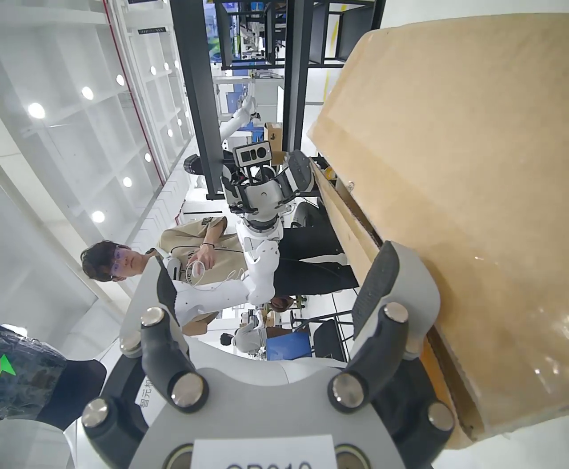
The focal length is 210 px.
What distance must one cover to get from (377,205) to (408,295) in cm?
7.0

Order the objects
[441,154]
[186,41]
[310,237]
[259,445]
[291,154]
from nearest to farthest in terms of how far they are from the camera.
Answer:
[259,445]
[441,154]
[291,154]
[186,41]
[310,237]

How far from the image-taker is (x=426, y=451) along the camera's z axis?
0.180ft

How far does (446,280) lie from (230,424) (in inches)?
3.65

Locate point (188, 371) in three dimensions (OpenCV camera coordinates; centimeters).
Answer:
(-2.6, 4.0, 6.3)

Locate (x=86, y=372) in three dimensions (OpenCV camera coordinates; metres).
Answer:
(-0.381, 0.274, 0.411)

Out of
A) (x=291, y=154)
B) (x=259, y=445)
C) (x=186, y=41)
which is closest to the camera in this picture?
(x=259, y=445)

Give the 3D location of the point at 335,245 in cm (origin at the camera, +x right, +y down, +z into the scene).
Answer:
(27.5, 5.6, 103.2)

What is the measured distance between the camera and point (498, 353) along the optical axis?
2.62 inches

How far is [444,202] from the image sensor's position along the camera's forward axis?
9.1cm

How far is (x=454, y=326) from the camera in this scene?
0.081 metres

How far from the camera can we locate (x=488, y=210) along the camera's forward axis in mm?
74

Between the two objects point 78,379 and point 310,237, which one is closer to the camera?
point 78,379

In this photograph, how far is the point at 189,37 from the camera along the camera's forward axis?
58.4 centimetres

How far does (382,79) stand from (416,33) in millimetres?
38

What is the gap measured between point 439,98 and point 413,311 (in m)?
0.109

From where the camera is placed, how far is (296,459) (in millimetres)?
46

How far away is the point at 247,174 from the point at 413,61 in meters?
0.295

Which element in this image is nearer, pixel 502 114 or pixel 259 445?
pixel 259 445

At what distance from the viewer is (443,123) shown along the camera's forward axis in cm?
9.7

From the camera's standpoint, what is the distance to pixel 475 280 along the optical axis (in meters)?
0.076

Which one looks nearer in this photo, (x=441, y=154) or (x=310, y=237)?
(x=441, y=154)

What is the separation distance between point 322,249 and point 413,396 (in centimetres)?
97.3
